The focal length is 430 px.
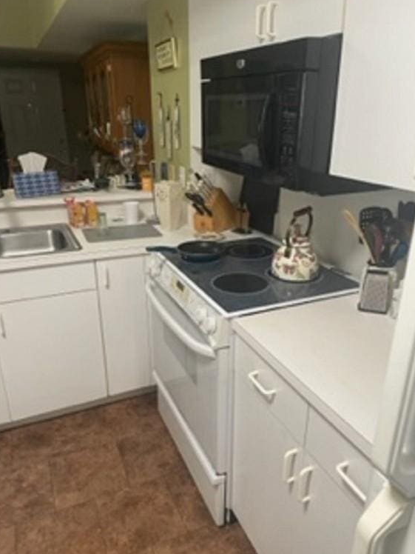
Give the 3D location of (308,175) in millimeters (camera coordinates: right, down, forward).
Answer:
(300, -301, 1258)

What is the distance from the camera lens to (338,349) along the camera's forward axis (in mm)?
1100

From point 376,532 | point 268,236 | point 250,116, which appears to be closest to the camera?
point 376,532

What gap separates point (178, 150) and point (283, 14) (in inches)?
48.9

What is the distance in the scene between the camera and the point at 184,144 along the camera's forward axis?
7.83 ft

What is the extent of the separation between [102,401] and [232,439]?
3.38 feet

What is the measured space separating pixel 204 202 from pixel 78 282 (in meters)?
0.71

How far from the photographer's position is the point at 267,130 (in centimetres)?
129

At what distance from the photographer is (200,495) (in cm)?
168

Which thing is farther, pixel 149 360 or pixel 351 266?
pixel 149 360

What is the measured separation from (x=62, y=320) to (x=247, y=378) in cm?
107

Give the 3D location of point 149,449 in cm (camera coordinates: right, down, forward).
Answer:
(-26, 78, 193)

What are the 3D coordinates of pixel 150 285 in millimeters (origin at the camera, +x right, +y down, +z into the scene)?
(-247, 37, 1849)

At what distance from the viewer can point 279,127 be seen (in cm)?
126

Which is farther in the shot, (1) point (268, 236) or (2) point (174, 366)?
(1) point (268, 236)

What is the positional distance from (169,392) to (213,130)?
1112 millimetres

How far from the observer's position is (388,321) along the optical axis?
1.26m

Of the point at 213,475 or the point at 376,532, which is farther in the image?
the point at 213,475

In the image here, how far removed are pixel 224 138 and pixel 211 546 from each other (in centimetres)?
148

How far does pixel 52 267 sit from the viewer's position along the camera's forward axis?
1863 mm

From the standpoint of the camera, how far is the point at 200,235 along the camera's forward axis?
2.07 m

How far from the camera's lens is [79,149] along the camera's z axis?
5.44m

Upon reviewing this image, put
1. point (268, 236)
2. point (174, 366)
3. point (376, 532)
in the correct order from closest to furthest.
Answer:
point (376, 532) → point (174, 366) → point (268, 236)
